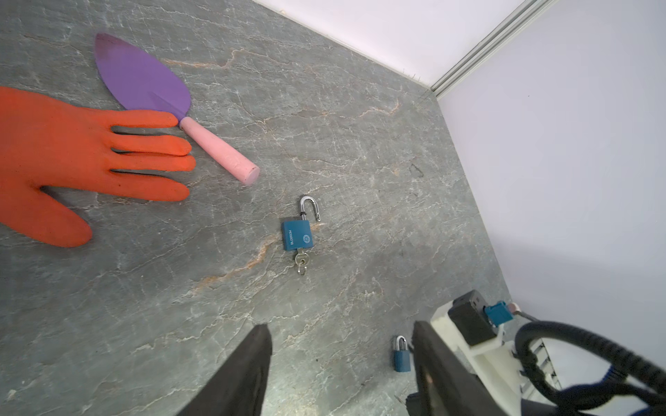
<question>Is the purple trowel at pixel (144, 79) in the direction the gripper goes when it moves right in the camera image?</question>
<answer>No</answer>
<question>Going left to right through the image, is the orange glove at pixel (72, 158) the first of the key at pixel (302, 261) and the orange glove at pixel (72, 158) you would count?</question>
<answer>Yes</answer>
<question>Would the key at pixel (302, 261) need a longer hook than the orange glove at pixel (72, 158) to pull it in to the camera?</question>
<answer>Yes</answer>
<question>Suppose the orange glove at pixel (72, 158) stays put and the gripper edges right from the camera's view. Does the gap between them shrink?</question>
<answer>No</answer>
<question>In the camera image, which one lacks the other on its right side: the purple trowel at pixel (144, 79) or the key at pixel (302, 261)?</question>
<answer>The key</answer>
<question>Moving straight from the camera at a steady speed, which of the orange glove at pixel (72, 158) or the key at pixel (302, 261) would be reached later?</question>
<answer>The key</answer>
